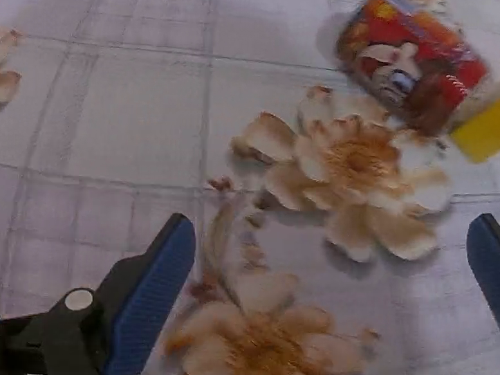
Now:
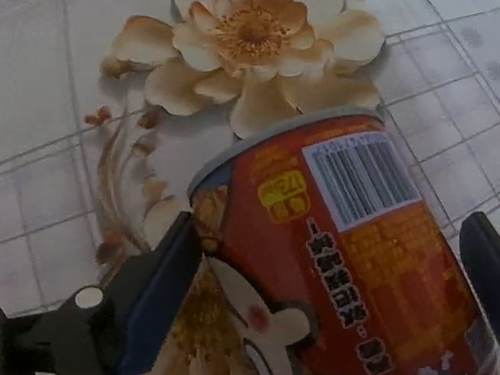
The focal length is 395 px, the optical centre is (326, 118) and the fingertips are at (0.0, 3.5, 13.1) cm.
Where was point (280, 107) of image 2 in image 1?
[365, 228]
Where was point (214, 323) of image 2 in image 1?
[270, 369]
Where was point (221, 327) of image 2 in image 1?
[274, 374]
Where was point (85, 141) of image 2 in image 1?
[204, 198]
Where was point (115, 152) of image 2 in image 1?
[228, 216]
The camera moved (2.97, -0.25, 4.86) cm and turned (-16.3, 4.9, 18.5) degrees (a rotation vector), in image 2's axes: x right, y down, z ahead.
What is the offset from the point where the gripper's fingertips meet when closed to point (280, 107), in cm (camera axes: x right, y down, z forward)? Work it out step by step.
In image 1: (365, 228)
Lens distortion: small
Without the rotation = (365, 228) rotated by (16.3, -4.9, -18.5) degrees = (345, 103)
Parallax in x = 345 - 280 = 65 px
Pixels from centre = 345 - 326 = 19 px
Depth = (focal length * move right - pixels from centre * move ahead) / parallax = (395 * 2.97 - 19 * 4.86) / 65 = (1173.15 - 92.34) / 65 = 1080.81 / 65 = 16.6 cm
Right of the camera = (x - centre x) * depth / focal length = (280 - 326) * 16.6 / 395 = -1.9 cm
Down from the camera = (y - centre y) * depth / focal length = (107 - 118) * 16.6 / 395 = -0.5 cm
Offset = (right, down, depth) - fingertips = (-1.9, -0.5, 16.6) - (0.0, 3.5, 13.1) = (-1.9, -4.0, 3.5) cm
Is that point where the fingertips would close? no
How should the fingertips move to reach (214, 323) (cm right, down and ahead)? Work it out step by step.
In image 1: (270, 369)
Lens distortion: too large to triangulate
Estimated depth ≈ 12.0 cm
Right of the camera ≈ -3.9 cm
Down from the camera ≈ 7.1 cm
Offset = (right, down, depth) - fingertips = (-3.9, 7.1, 12.0) - (0.0, 3.5, 13.1) = (-3.9, 3.6, -1.1) cm
Is that point where the fingertips would close? no
